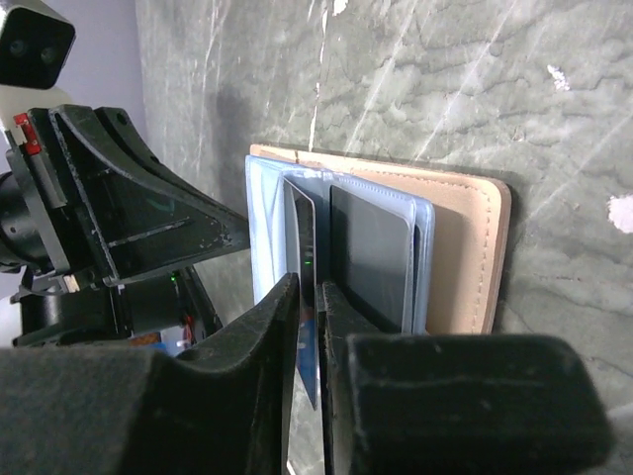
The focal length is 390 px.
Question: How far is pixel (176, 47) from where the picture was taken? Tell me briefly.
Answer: 13.9 inches from the camera.

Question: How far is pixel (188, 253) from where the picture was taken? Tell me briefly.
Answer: 8.8 inches from the camera.

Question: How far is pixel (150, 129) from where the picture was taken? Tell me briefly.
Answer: 21.7 inches from the camera.

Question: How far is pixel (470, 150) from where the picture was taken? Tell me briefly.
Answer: 3.8 inches from the camera.

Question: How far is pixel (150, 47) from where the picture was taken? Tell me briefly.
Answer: 18.2 inches from the camera.

